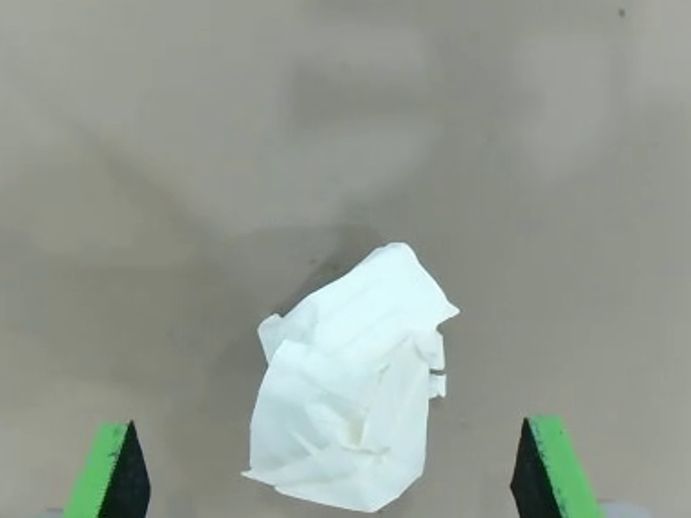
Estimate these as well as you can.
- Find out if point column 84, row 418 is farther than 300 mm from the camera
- No.
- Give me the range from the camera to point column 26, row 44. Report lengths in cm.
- Around 16.4 cm.
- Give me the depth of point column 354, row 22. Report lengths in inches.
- Around 6.1 in.
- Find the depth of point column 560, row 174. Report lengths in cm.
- Around 15.8 cm.
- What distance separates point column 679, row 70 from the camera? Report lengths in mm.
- Around 148 mm.
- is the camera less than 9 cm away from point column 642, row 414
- No.
